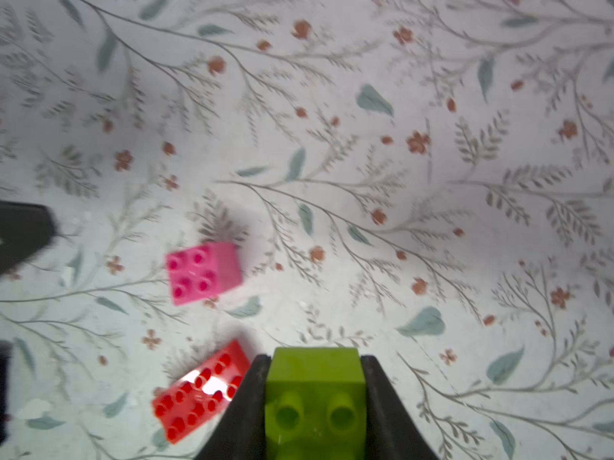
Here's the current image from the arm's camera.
### Roughly how far is the spot at <101, 153> from the spot at <58, 310> in the actual scene, in inches?
4.9

### Roughly how far is the spot at <88, 286> from the spot at <550, 120> in the actual scene, in inches?
14.8

### Roughly how far is the spot at <263, 143> from the spot at <606, 135> in the actual scene, in inches?
10.0

